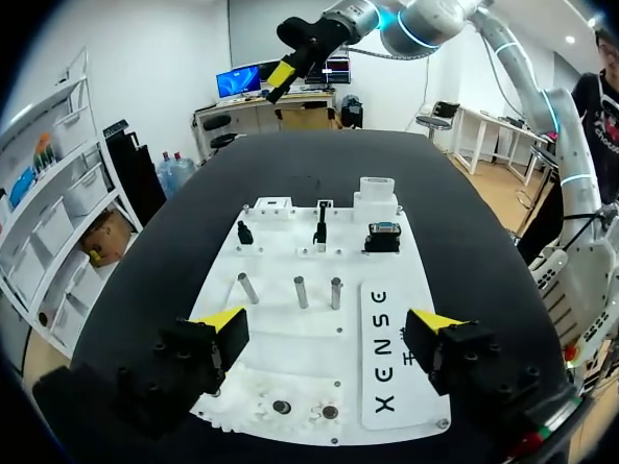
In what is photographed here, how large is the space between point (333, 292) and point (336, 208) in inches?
7.25

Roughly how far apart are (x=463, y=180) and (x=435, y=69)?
2731 millimetres

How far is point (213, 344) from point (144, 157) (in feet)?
6.12

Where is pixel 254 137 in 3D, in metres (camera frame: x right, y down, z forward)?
(-0.208, -0.347, 0.739)

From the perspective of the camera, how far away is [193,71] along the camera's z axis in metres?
1.88

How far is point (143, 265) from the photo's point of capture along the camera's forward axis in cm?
27.1

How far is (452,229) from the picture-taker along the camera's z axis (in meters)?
0.28

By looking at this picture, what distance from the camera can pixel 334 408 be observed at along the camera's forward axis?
100 mm

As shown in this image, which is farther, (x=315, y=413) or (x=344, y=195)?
(x=344, y=195)

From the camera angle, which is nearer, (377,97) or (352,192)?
(352,192)

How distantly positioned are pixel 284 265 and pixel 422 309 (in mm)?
157

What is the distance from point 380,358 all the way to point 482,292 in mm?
149

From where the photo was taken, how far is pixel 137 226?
1.29 m

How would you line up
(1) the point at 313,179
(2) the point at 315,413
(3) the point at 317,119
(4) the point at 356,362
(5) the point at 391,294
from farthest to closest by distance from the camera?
1. (3) the point at 317,119
2. (1) the point at 313,179
3. (5) the point at 391,294
4. (4) the point at 356,362
5. (2) the point at 315,413

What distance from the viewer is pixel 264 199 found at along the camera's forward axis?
0.33 m

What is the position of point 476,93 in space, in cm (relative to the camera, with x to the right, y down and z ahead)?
(192.7, -165.4, 163.0)

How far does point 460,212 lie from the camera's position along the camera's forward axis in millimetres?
308

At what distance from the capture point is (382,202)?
0.915ft

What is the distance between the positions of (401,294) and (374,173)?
291 millimetres

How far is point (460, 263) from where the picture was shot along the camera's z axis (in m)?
0.23

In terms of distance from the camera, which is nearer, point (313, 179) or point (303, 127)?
point (313, 179)

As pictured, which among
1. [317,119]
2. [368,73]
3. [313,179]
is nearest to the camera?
[313,179]

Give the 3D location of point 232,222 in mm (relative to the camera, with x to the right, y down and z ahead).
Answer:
(-122, -15, 333)
